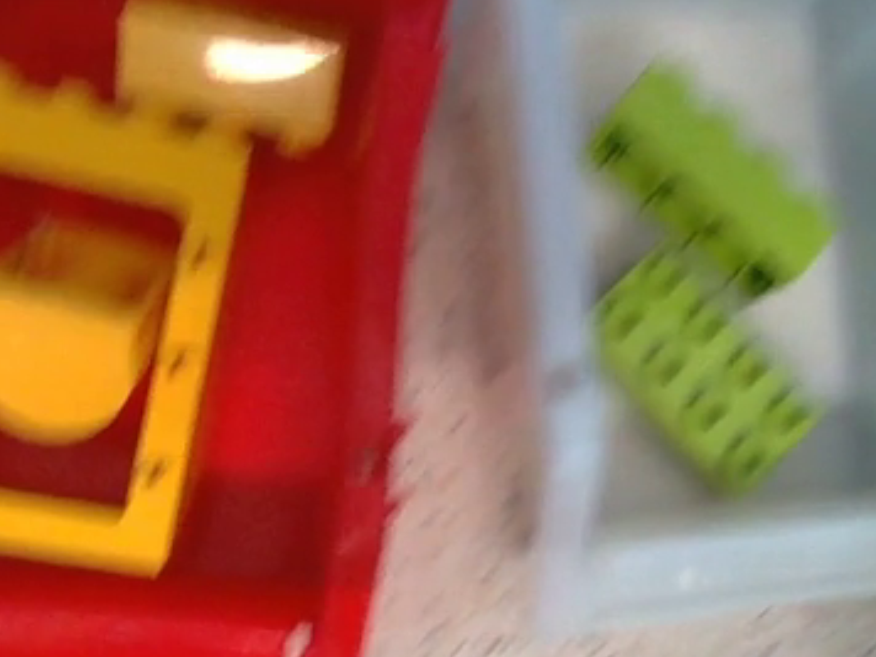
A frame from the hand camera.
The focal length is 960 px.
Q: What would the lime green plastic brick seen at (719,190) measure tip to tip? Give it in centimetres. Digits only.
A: 6.2
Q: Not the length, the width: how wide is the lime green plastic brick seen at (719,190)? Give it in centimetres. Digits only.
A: 3.2
